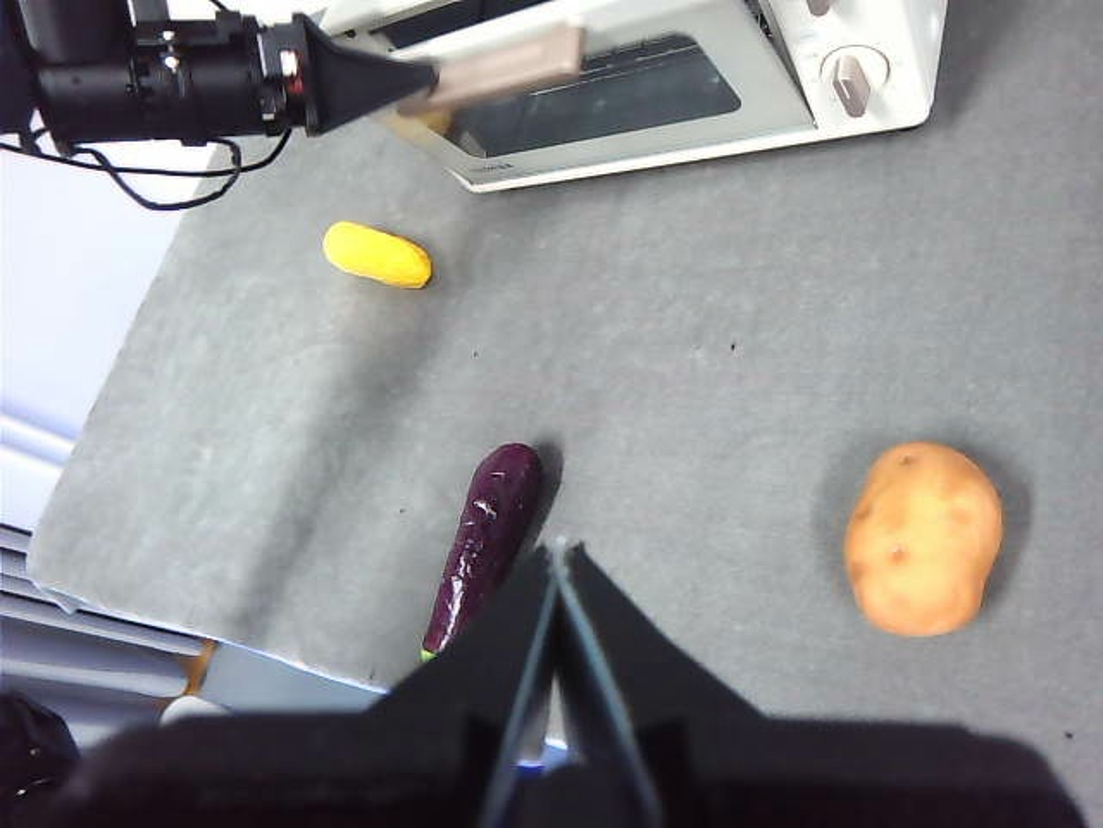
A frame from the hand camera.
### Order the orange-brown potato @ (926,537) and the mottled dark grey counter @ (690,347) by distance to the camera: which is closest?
Between the mottled dark grey counter @ (690,347) and the orange-brown potato @ (926,537), the nearer to the camera turns out to be the orange-brown potato.

